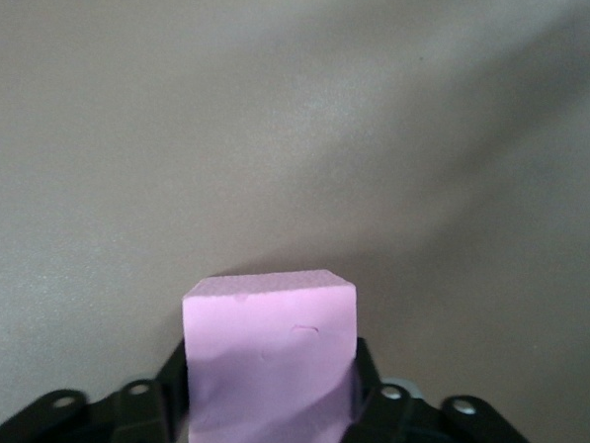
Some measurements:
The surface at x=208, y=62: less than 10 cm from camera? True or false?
false

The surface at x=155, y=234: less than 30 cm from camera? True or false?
true

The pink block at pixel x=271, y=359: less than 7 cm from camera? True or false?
false

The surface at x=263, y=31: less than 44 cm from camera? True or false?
true

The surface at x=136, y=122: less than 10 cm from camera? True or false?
false

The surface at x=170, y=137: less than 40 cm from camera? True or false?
true

